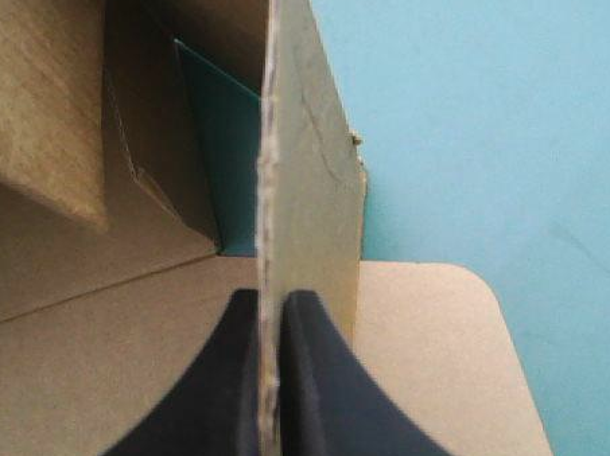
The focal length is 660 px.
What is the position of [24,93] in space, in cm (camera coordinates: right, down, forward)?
(-5.2, -2.5, 11.9)

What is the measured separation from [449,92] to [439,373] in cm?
10.8

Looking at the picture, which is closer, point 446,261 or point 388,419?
point 388,419

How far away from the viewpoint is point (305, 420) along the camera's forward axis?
0.269 feet

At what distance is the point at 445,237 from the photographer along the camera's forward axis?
0.258m

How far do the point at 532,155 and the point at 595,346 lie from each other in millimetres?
71

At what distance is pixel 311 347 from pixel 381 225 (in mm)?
169

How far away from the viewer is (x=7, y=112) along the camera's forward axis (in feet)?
0.367

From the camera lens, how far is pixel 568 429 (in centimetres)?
24.2

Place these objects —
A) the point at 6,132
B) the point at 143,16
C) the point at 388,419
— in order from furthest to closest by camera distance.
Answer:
1. the point at 143,16
2. the point at 6,132
3. the point at 388,419

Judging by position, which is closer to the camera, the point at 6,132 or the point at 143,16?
the point at 6,132

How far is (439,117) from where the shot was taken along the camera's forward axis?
0.266 metres

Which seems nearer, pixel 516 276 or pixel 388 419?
pixel 388 419

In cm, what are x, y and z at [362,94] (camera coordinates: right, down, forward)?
(2.4, -5.5, 27.3)

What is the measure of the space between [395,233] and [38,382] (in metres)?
0.151

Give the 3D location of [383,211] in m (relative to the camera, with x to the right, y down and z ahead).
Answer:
(0.031, -0.006, 0.263)

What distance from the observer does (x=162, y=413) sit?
0.081 m

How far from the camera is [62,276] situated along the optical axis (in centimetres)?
27.1

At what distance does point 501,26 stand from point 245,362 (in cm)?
22.0

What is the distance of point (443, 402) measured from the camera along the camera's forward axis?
0.803 ft

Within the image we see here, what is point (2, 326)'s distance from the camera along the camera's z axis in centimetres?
27.2

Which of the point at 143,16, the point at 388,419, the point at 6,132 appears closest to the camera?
the point at 388,419

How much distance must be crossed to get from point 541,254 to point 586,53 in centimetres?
8.2
